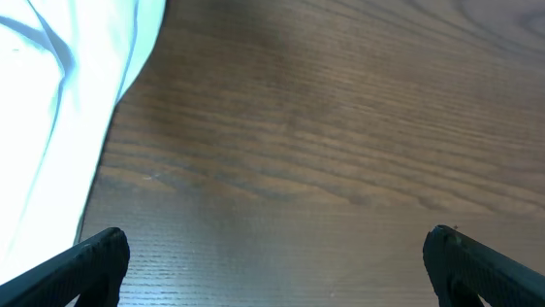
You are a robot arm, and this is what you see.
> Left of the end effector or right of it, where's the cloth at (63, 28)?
left
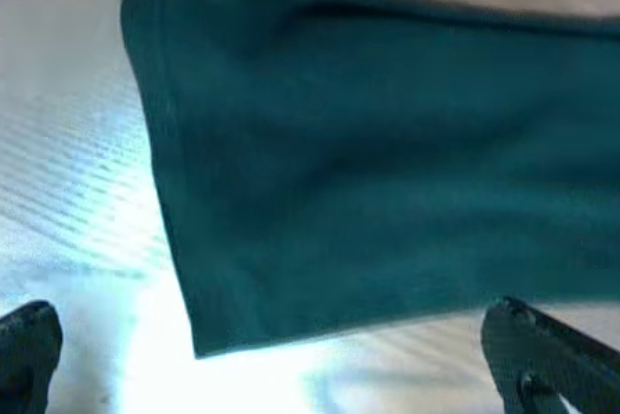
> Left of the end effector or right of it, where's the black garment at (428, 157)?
right
